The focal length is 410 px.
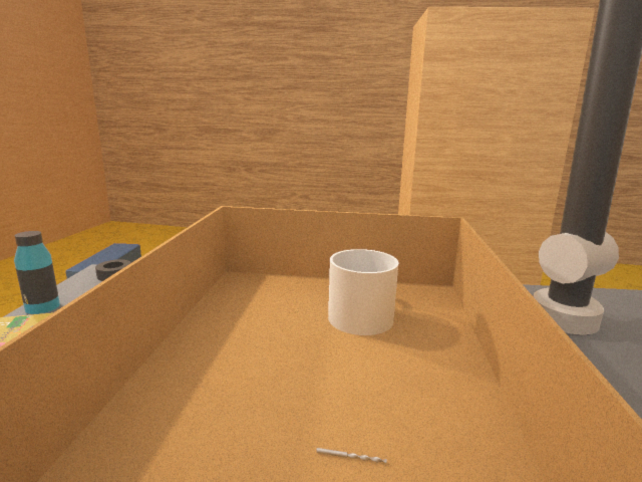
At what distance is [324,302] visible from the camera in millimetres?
619

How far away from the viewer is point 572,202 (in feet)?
1.736

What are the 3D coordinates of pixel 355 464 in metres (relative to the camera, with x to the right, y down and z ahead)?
(0.028, 0.183, 0.337)

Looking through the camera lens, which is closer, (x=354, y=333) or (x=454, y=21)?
(x=354, y=333)

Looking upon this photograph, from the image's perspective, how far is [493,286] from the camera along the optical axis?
1.574ft

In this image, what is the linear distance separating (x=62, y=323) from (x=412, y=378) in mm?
340

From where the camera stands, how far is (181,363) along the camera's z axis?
18.33 inches

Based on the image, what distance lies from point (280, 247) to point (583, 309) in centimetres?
45.3

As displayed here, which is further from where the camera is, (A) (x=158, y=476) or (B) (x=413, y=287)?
(B) (x=413, y=287)

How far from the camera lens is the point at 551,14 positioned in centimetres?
136.2

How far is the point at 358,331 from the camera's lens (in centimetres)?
53.1

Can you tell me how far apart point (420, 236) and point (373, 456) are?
1.296ft

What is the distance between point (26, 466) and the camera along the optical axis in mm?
304

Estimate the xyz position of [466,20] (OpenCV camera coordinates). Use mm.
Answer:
(491, -740, 1384)

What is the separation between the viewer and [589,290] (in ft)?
1.793

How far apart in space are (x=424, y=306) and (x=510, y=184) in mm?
1117

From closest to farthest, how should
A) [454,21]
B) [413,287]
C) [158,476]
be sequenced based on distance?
[158,476] < [413,287] < [454,21]

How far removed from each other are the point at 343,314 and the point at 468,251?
0.693 feet

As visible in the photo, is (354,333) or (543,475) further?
(354,333)

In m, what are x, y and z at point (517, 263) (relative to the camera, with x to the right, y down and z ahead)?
(0.774, 0.089, 1.626)

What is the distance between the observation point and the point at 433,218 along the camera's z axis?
2.168ft

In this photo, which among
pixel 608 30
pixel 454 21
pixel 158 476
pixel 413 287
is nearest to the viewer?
pixel 158 476

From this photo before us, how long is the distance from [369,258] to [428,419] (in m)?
0.250
